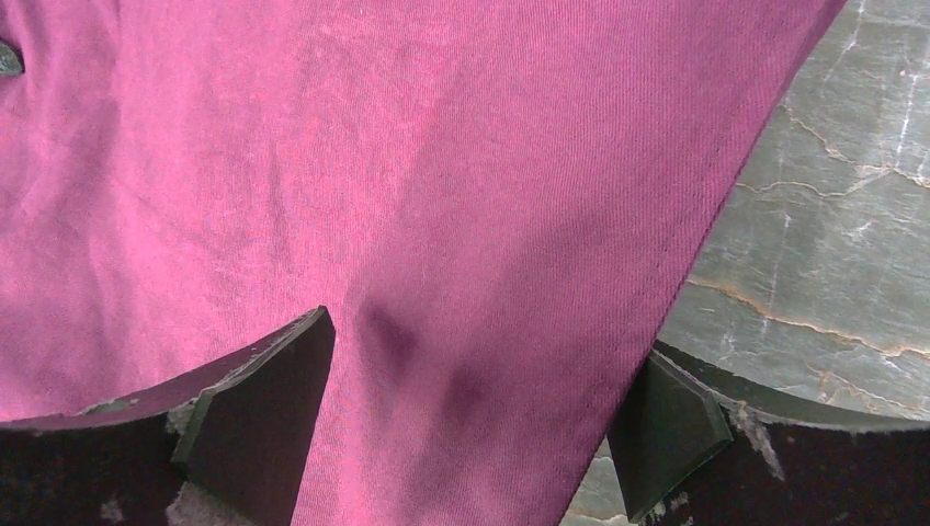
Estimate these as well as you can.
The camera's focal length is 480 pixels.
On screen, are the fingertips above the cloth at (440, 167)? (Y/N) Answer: N
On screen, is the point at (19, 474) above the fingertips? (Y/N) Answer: N
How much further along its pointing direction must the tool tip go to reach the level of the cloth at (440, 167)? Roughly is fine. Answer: 4 cm
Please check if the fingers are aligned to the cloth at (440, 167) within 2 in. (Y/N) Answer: Y
